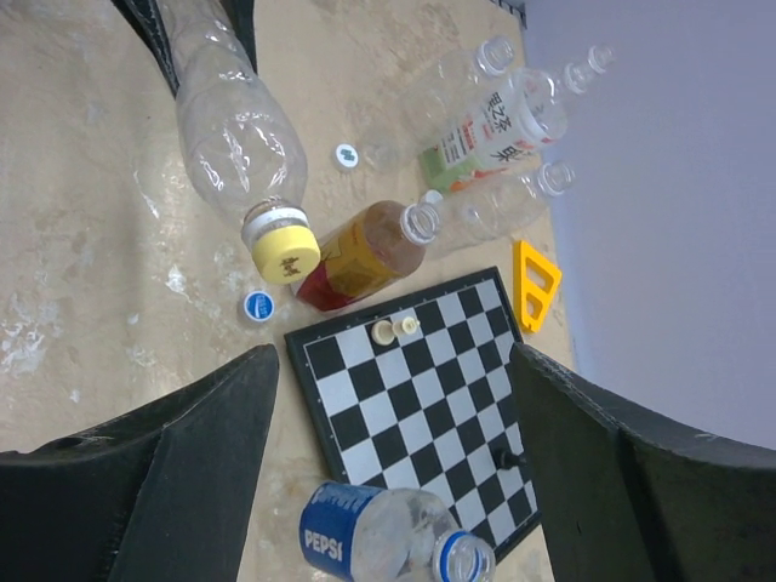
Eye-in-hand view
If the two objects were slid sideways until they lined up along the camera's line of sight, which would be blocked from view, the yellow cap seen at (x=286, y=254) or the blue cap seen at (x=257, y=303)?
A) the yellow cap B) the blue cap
B) the blue cap
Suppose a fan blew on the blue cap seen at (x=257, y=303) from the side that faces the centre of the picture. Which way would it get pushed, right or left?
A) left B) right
A) left
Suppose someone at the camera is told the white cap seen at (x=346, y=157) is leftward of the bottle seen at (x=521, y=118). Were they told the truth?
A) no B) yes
B) yes
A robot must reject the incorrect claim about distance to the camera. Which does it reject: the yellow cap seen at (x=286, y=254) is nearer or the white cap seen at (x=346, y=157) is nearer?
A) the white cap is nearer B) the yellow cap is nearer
A) the white cap is nearer
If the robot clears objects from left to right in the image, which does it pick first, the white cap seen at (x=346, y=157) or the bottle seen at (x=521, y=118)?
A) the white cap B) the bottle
A) the white cap
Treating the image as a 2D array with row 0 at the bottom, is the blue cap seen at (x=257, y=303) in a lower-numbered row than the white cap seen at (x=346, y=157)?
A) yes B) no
A) yes
